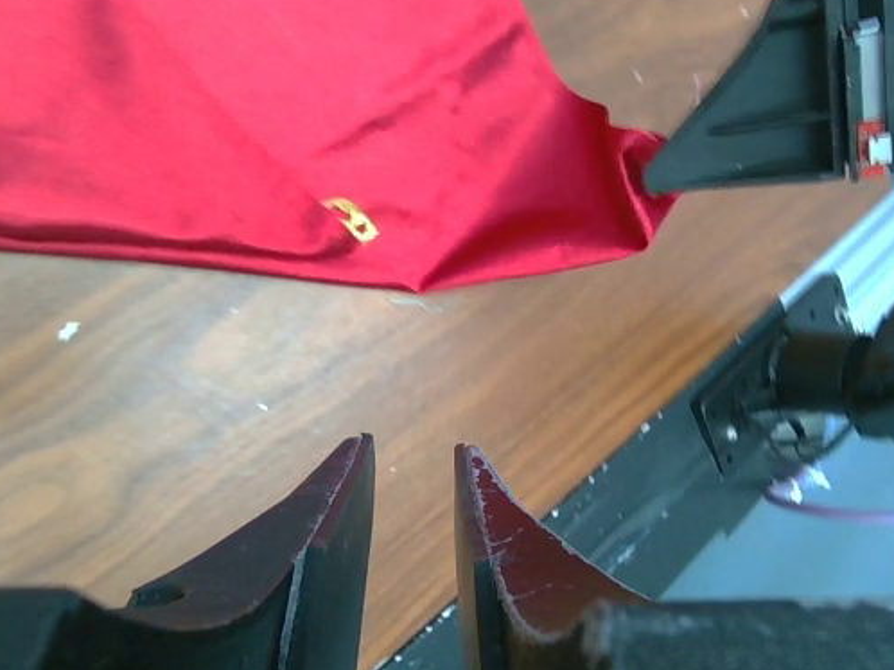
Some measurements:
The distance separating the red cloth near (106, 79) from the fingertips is 228 mm.
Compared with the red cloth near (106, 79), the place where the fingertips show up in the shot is lower.
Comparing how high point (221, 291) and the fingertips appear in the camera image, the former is higher.
